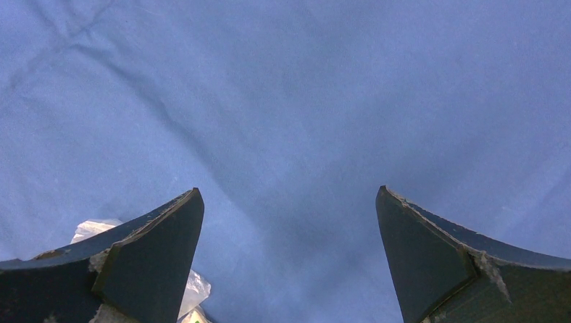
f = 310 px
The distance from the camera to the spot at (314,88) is 22.9 cm.
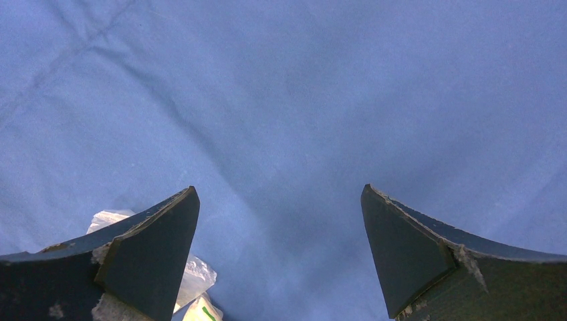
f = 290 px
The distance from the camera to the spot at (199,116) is 22.1 cm.
